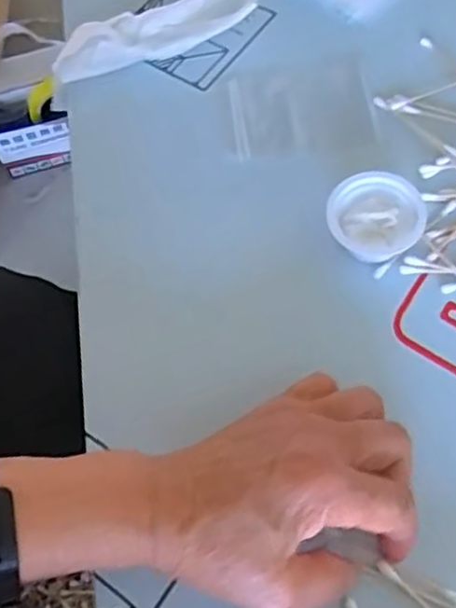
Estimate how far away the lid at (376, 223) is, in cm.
38.6
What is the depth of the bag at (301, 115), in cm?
45.1
